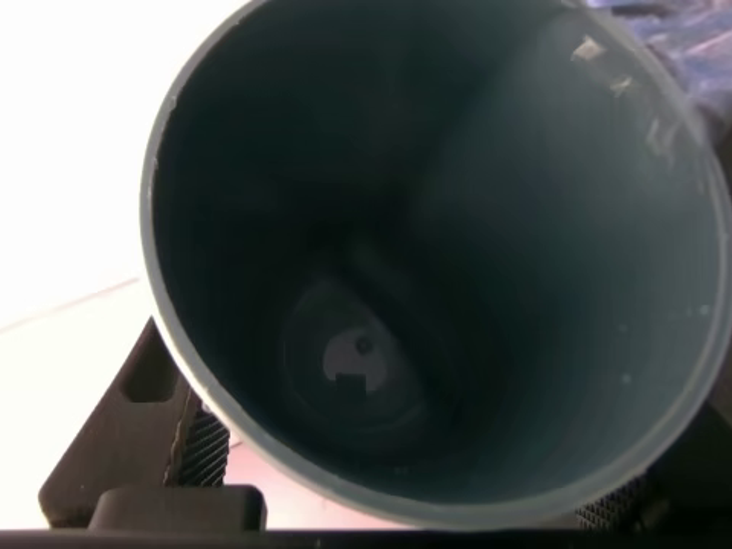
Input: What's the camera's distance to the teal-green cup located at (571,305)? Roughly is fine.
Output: 9cm
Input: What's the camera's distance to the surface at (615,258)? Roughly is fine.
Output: 8cm
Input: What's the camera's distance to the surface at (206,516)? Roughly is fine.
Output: 6cm
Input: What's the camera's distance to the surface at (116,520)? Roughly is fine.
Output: 6cm
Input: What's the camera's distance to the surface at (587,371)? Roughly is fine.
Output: 8cm
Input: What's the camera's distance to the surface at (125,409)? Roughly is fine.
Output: 8cm
